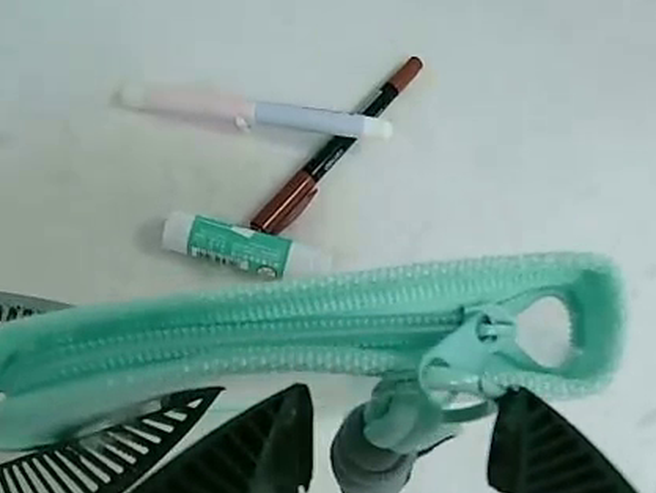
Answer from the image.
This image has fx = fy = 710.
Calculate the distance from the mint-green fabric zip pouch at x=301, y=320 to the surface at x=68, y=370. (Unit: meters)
0.048 m

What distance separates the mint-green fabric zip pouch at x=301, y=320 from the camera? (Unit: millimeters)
132 mm

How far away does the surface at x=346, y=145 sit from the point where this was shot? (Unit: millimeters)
388 mm

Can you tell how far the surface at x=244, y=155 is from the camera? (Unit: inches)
15.1 in

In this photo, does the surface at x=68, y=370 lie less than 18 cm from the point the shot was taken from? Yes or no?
yes

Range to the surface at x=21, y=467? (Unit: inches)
6.9 in

